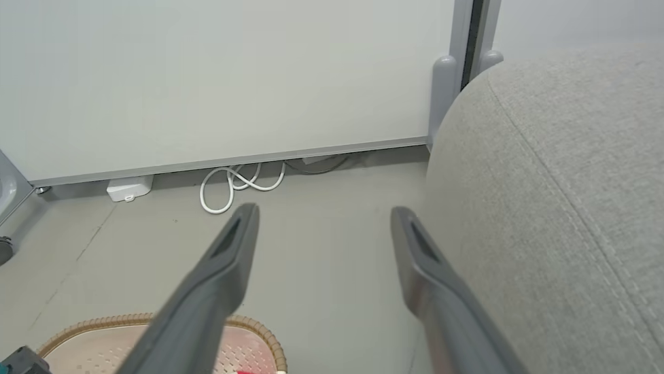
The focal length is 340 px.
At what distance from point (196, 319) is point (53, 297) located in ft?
2.406

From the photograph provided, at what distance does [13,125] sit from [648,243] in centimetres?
95.4

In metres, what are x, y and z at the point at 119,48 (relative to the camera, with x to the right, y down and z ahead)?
(-0.363, -0.238, 0.561)

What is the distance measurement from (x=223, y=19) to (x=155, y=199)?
44.4 cm

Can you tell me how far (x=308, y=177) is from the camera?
765mm

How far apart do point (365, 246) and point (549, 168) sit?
41.9 cm

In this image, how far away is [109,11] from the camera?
52.2 cm

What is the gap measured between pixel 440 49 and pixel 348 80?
0.166 meters

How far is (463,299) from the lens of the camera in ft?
0.233

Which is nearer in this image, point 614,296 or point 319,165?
point 614,296

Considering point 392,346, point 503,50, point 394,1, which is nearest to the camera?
point 392,346

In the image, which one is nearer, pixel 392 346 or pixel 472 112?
pixel 472 112

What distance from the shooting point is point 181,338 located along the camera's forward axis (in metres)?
0.062

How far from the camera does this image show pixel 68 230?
0.718m

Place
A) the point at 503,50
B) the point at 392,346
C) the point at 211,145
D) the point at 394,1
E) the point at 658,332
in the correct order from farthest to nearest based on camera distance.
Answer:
the point at 211,145
the point at 503,50
the point at 394,1
the point at 392,346
the point at 658,332

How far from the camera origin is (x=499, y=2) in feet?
1.749

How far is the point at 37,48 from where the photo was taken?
21.83 inches

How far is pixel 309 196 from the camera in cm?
71.5

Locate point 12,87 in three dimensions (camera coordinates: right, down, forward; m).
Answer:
(-0.602, -0.188, 0.598)

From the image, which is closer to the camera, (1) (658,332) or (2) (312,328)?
(1) (658,332)

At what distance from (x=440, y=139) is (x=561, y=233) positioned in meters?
0.207

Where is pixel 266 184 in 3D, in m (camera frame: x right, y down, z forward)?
(-0.149, -0.006, 0.758)

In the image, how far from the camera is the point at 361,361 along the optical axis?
450 millimetres
